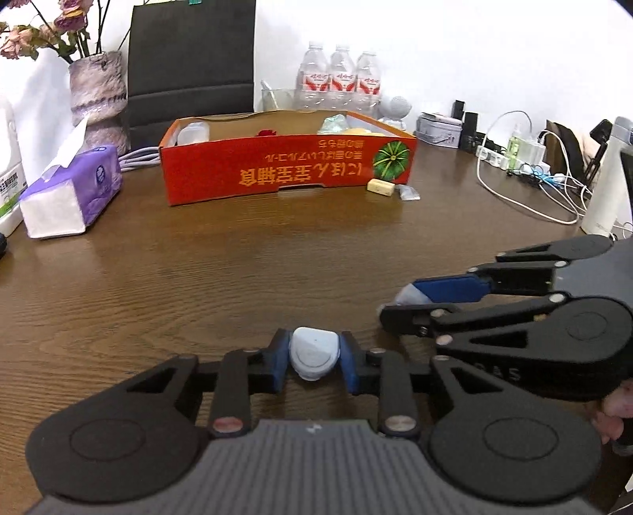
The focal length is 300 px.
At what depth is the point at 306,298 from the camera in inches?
8.05

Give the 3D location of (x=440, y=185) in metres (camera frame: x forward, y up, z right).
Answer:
(0.415, 0.123, 0.191)

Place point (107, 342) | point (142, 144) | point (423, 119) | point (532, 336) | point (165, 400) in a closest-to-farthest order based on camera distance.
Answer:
point (165, 400), point (532, 336), point (107, 342), point (142, 144), point (423, 119)

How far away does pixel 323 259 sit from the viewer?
242 millimetres

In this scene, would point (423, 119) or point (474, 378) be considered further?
point (423, 119)

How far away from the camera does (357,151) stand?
0.34 meters

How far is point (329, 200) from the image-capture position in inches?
13.09

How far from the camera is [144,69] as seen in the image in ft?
1.27

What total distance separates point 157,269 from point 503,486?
248mm

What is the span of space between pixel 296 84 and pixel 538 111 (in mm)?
869

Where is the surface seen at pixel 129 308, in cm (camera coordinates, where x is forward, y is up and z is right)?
(18.1, -3.1, -13.4)

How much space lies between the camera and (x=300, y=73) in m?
0.56

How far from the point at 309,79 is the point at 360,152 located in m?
0.33

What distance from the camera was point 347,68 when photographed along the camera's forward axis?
21.83 inches

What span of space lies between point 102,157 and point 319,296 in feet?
1.04

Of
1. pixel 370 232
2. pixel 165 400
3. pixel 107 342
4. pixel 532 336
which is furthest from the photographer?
pixel 370 232

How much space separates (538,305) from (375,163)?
298 mm

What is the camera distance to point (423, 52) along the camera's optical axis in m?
0.58

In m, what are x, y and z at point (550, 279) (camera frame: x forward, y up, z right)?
(0.127, -0.008, 0.132)

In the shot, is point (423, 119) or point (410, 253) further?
point (423, 119)

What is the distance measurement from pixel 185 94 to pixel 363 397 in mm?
560

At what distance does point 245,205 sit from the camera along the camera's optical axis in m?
0.31

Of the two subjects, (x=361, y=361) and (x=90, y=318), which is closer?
(x=361, y=361)
